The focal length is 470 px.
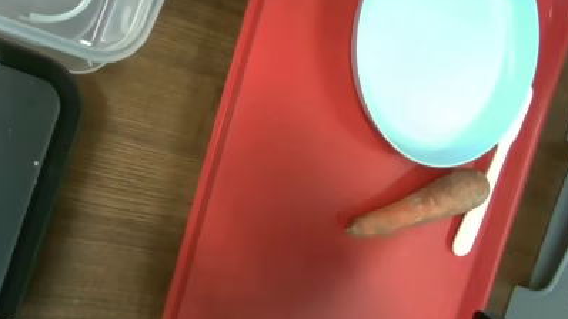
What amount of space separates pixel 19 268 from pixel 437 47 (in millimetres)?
336

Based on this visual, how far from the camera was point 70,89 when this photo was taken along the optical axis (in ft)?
0.835

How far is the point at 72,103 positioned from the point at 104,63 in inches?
1.21

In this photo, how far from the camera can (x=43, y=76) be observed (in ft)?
0.816

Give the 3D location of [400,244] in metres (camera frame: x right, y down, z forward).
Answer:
(0.095, 0.071, 0.391)

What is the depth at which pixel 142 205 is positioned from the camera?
0.946 ft

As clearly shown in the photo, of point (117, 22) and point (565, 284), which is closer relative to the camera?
point (117, 22)

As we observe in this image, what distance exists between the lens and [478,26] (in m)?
0.393

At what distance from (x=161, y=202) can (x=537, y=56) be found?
0.334 metres

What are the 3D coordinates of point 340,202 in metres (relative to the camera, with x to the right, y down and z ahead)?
(0.042, 0.033, 0.356)

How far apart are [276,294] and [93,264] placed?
0.134 m

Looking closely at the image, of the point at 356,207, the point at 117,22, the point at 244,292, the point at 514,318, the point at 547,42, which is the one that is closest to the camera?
the point at 117,22

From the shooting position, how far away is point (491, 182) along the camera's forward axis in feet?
1.367

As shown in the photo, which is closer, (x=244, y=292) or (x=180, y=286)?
(x=180, y=286)

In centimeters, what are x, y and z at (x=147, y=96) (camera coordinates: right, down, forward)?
(-8.5, -3.9, 28.1)

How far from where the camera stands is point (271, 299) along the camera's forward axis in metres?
0.341

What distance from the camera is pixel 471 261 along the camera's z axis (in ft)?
1.424

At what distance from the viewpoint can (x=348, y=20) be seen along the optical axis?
33.8 centimetres

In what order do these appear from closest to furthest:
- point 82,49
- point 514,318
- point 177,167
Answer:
1. point 82,49
2. point 177,167
3. point 514,318

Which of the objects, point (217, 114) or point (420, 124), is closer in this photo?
point (217, 114)

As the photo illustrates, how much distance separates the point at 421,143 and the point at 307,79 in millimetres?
114

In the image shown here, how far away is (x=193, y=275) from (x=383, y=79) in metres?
0.200

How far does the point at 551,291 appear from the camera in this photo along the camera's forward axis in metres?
0.448
